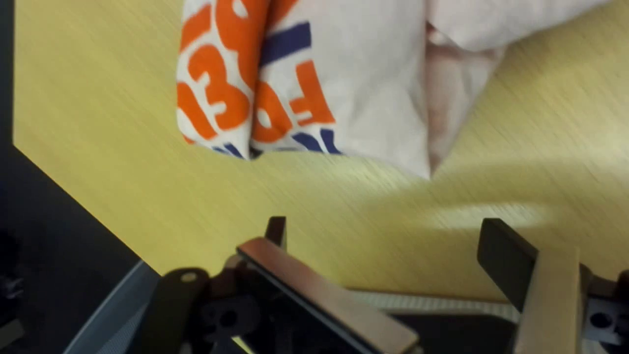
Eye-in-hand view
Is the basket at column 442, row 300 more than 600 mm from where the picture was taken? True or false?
False.
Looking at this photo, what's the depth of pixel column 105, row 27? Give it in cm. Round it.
Around 31 cm.
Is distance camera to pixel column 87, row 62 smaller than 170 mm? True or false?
False.
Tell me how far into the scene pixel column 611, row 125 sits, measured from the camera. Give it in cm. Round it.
Around 19 cm.
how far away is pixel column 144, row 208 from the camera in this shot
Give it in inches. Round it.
Around 17 in.
